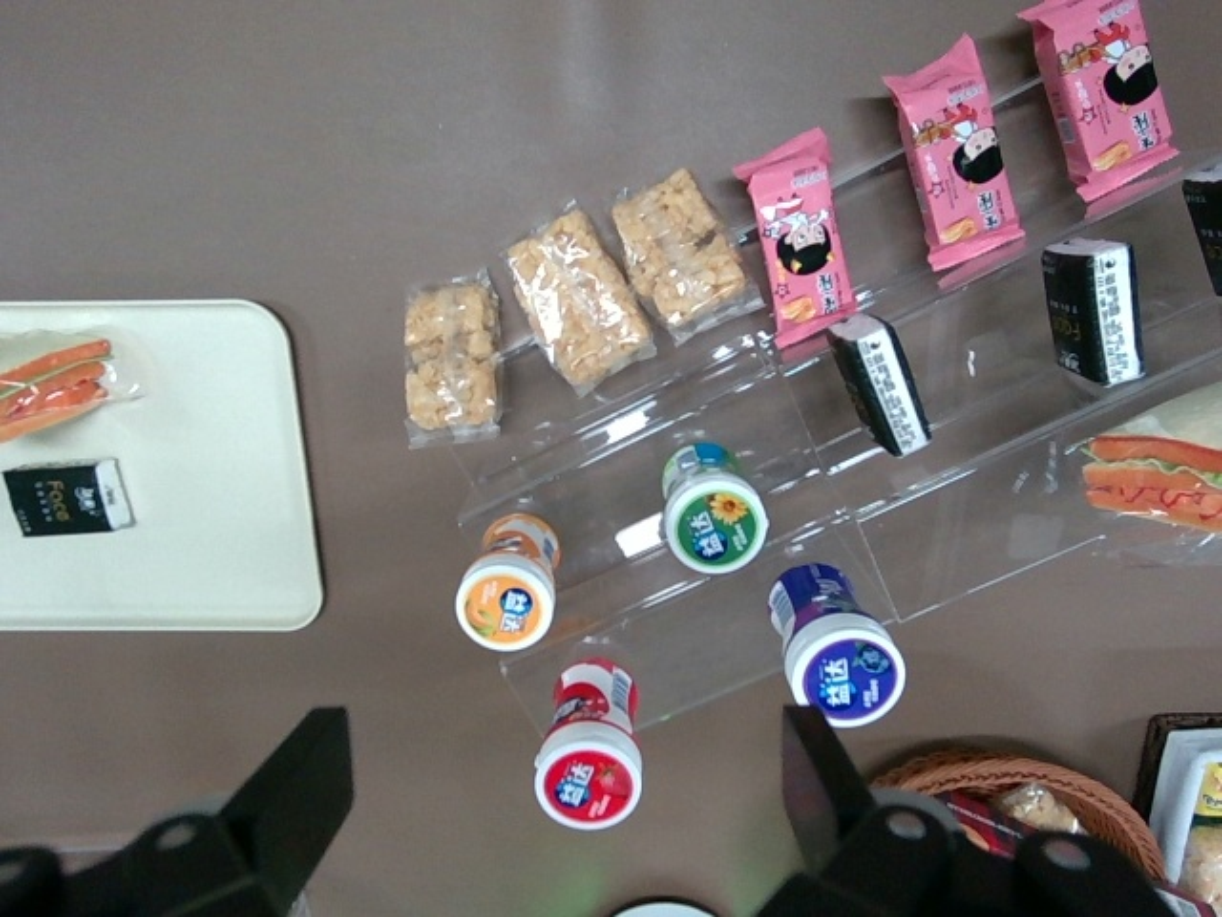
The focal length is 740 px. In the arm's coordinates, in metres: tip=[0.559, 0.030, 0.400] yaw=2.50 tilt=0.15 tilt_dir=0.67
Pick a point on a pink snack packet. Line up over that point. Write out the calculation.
Pink snack packet: at (948, 132)
Going straight down, the gripper lands at: (628, 384)
Offset right in the image ~ 0.194 m
Offset up in the image ~ 0.158 m
Image right, in the arm's axes = (cos(yaw), sin(yaw)) = (cos(2.50), sin(2.50)) = (-0.801, 0.598)
Image up, in the arm's axes = (-sin(yaw), cos(yaw)) = (-0.598, -0.801)
Move = offset right * image right + offset up * image up = 0.194 * (-0.801, 0.598) + 0.158 * (-0.598, -0.801) = (-0.250, -0.011) m
Target = tip + move = (0.559, 0.030) + (-0.250, -0.011) = (0.309, 0.019) m
Length of the move = sqrt((-0.250)**2 + (-0.011)**2) = 0.250 m
Lined up already (within 0.02 m)? 0.250 >= 0.02, so no
